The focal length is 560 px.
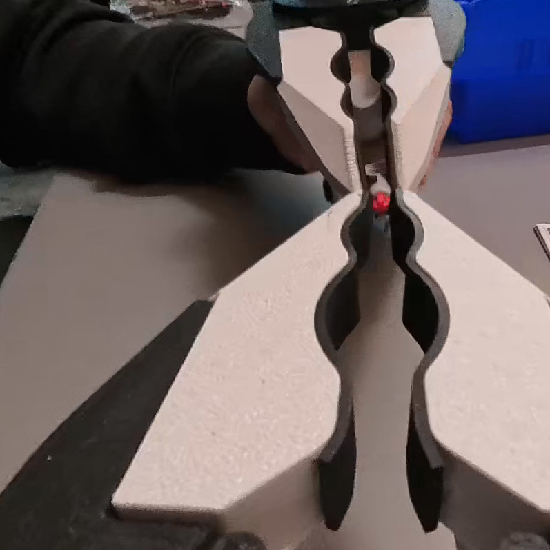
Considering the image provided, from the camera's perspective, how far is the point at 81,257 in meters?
0.32

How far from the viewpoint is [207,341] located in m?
0.09

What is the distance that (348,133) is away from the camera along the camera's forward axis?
173 millimetres

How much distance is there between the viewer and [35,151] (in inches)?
15.85

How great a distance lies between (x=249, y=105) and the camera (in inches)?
11.27
